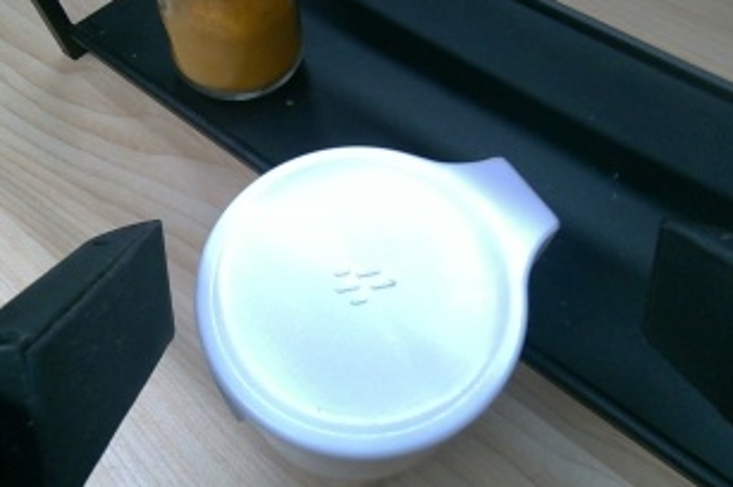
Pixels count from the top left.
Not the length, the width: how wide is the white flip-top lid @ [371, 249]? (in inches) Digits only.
2.3
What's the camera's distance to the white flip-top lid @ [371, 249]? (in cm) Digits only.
9.5
